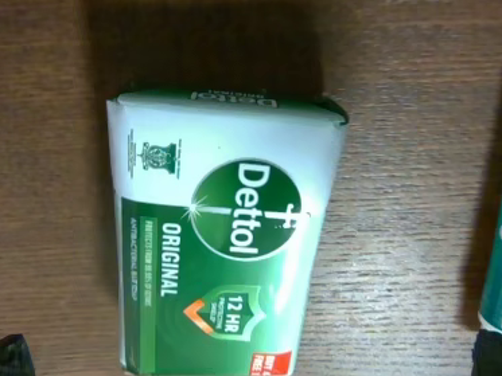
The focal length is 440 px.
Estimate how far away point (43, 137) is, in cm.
12.7
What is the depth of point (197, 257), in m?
0.11
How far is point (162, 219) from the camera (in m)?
0.11
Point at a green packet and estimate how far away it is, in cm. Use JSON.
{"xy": [225, 156], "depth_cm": 10.1}
